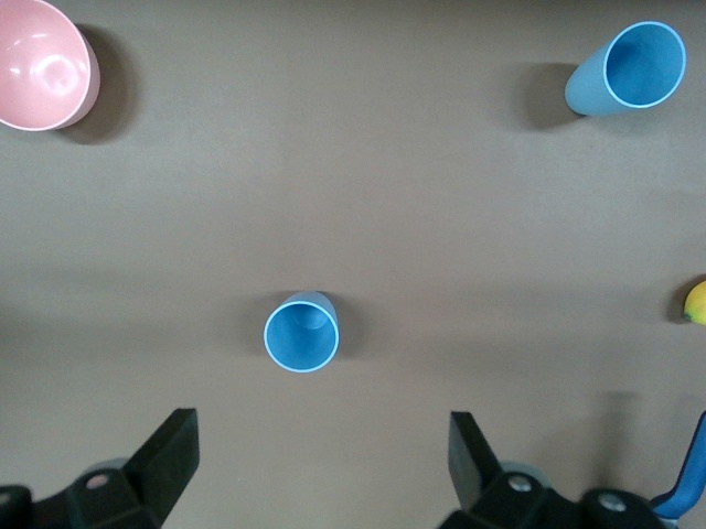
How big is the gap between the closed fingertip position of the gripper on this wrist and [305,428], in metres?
0.445

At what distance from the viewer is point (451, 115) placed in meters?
0.507

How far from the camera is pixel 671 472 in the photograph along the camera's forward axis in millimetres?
583

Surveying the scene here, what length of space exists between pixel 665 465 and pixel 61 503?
724mm

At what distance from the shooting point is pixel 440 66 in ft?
1.634

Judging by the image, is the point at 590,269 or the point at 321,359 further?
the point at 590,269

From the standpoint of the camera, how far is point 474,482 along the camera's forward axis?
116 millimetres

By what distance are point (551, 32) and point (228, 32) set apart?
374 millimetres

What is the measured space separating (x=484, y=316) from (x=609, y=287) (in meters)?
0.162

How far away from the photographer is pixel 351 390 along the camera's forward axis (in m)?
0.566

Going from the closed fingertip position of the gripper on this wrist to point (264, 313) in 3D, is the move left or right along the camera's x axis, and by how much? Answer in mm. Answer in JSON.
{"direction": "left", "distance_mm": 107}

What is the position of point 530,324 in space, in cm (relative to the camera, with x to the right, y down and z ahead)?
(22.4, 7.5, 54.9)

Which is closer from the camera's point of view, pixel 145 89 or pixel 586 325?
pixel 145 89

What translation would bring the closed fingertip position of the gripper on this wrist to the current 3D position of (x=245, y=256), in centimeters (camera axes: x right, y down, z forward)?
(-12.8, -7.2, 37.3)

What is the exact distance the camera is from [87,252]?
537mm

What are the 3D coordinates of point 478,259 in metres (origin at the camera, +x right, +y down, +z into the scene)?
(0.153, -0.008, 0.535)

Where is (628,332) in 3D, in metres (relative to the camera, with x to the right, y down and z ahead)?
(0.354, 0.086, 0.550)

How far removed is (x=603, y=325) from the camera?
0.548 m

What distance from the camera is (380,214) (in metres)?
0.526

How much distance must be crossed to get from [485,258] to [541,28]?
10.84 inches

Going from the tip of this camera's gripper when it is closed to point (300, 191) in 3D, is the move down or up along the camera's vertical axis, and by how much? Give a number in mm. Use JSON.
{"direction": "up", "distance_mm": 152}

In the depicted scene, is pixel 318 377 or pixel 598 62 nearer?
pixel 598 62

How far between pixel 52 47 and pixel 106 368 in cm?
39.4

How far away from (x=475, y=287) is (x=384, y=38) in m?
0.319

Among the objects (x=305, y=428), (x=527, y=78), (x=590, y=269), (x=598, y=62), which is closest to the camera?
(x=598, y=62)

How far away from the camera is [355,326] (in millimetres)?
551

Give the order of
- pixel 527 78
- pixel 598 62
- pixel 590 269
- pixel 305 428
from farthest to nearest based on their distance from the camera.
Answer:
pixel 305 428 → pixel 590 269 → pixel 527 78 → pixel 598 62
